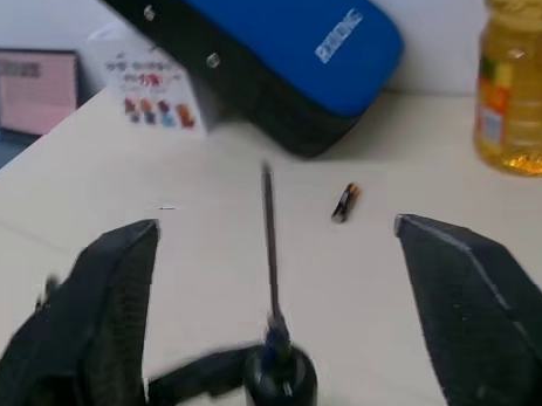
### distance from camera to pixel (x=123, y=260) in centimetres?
about 7.5 cm

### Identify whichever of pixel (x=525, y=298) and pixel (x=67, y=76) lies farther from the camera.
pixel (x=67, y=76)

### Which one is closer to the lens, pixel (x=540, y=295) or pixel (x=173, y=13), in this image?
pixel (x=540, y=295)

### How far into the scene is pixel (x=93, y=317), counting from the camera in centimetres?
about 6.3 cm

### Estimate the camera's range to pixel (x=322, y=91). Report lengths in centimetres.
about 46.1 cm

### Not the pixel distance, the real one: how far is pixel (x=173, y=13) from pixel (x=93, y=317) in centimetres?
about 46.3 cm

